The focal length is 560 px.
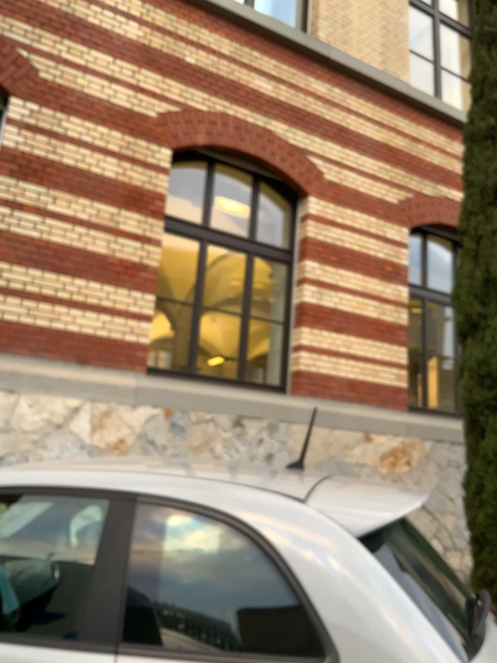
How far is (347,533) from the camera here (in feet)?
4.77

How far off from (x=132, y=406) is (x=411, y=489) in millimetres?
3650

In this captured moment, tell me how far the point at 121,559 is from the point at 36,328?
11.9 ft

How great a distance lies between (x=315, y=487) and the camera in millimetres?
1612

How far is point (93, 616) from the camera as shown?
1431 mm

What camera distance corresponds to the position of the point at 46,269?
4.93 meters

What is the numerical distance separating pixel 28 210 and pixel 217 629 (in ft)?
13.2

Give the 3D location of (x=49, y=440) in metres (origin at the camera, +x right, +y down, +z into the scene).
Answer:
(-1.61, 0.94, 4.55)

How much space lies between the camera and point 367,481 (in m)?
1.68

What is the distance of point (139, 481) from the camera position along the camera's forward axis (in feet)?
5.29

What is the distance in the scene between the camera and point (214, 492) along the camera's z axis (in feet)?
5.14

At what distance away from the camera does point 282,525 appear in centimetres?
146

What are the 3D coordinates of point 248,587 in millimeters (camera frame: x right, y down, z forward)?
(4, 999, 2129)

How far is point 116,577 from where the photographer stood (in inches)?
57.5

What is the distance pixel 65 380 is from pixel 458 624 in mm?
3864

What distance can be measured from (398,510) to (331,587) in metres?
0.30

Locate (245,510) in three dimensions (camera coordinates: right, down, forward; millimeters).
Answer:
(-4, 497, 1503)
